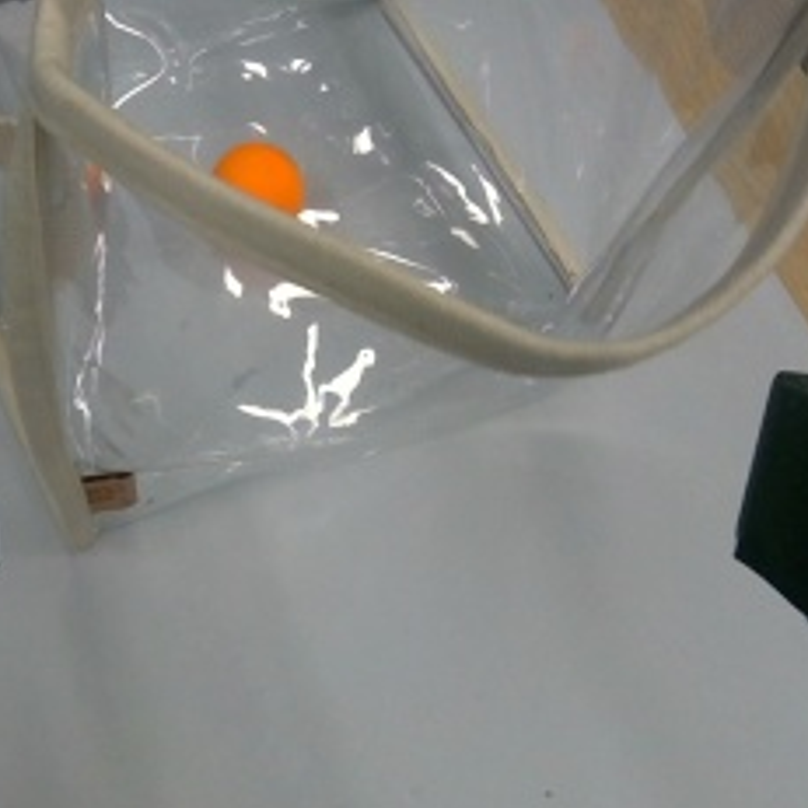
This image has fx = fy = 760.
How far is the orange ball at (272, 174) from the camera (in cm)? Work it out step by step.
Real size ≈ 3.6 cm
Opposite edges: (227, 152), (302, 189)
Size in the image = √((302 - 227)² + (189 - 152)²) = 84 px
Depth = focal length × real size / size in the image = 760 × 3.6 / 84 = 32.6 cm
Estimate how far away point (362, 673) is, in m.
0.288
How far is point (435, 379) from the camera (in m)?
0.324
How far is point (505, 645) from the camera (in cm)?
29.3
